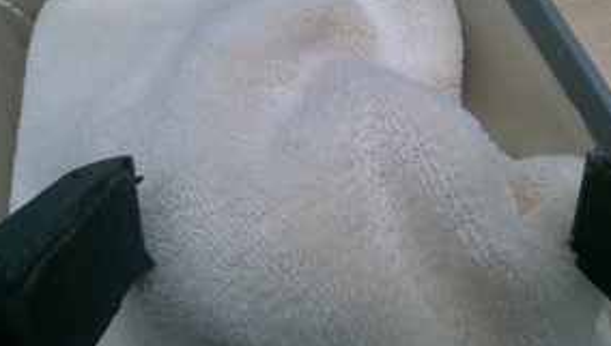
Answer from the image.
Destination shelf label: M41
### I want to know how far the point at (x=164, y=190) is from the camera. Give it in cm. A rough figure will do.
Approximately 10cm.

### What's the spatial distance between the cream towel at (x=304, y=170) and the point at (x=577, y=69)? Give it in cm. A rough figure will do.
Approximately 10cm.

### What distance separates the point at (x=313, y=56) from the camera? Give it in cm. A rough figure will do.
Approximately 14cm.

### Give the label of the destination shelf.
M41

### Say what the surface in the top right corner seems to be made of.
wood

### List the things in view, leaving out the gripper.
a towel, a container and a wooden surface

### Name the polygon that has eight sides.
octagon

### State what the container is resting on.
a wooden surface

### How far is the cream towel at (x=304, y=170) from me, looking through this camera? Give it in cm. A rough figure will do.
Approximately 10cm.

